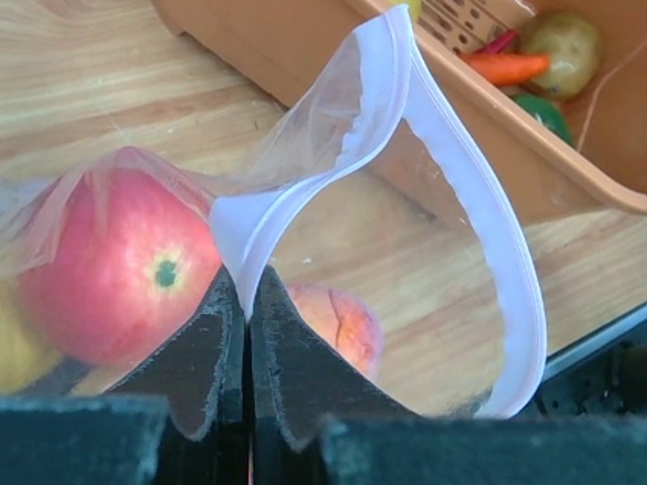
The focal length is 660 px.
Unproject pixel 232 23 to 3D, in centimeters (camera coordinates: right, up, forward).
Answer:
(-5.6, 13.3, 38.9)

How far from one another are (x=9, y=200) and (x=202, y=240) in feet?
0.604

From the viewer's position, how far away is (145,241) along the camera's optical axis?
0.777 ft

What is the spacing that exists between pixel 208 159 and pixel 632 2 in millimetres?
364

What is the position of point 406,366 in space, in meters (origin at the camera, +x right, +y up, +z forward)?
(0.057, -0.088, 0.484)

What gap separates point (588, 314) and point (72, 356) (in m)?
0.467

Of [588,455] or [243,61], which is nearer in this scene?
[588,455]

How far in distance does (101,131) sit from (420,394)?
0.286m

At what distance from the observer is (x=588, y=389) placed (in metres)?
0.554

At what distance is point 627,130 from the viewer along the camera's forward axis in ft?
1.612

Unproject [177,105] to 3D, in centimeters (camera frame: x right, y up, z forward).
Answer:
(-10.0, 9.4, 43.9)

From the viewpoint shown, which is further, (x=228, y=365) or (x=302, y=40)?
(x=302, y=40)

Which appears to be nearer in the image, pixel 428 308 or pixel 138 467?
pixel 138 467

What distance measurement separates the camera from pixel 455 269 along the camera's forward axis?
0.523 metres

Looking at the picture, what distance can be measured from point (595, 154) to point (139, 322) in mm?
386

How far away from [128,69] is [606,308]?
17.46 inches

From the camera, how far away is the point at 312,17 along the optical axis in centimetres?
34.8

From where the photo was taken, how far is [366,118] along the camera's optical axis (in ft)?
0.550

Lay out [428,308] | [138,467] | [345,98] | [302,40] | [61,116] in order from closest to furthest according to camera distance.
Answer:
[138,467]
[345,98]
[302,40]
[61,116]
[428,308]

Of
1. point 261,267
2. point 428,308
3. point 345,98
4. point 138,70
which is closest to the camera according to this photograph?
point 261,267

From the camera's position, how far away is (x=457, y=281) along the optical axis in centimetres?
52.3

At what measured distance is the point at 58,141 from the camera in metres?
0.396

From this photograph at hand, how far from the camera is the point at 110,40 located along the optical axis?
42.5cm
